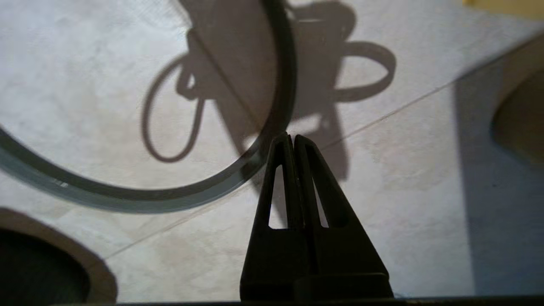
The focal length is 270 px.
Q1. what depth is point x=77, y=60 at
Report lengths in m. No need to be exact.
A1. About 0.19 meters

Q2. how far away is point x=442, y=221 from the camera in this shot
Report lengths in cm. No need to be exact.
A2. About 39 centimeters

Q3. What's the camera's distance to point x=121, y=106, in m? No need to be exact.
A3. About 0.22 meters

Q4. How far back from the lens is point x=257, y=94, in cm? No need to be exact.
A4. About 23 centimeters

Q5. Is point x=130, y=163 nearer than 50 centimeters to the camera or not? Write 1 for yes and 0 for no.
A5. 1

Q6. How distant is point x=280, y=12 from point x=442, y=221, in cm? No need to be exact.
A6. About 36 centimeters

